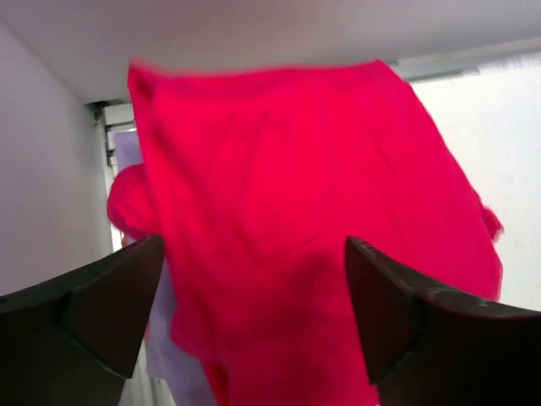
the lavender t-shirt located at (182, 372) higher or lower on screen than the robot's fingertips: lower
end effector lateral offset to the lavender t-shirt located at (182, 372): 4.6 cm left
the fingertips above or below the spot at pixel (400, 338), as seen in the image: above
